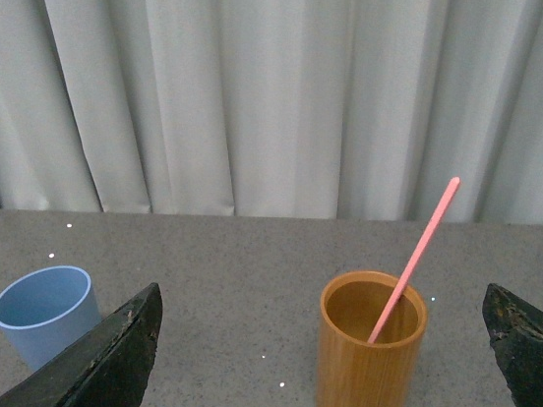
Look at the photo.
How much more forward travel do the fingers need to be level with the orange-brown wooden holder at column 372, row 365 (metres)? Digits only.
0.112
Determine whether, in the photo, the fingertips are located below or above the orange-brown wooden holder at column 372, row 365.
above
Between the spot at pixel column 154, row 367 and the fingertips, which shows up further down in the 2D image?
the spot at pixel column 154, row 367
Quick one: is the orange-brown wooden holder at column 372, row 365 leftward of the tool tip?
no
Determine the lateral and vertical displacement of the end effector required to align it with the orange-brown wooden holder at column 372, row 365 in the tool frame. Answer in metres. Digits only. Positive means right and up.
(0.057, -0.174)
